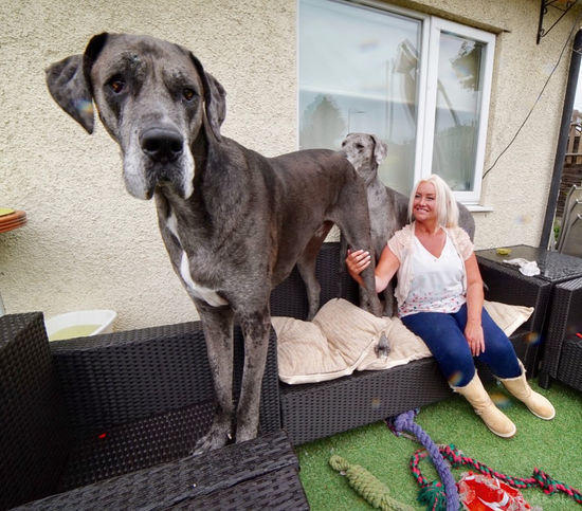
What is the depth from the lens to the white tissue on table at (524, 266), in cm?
234.2
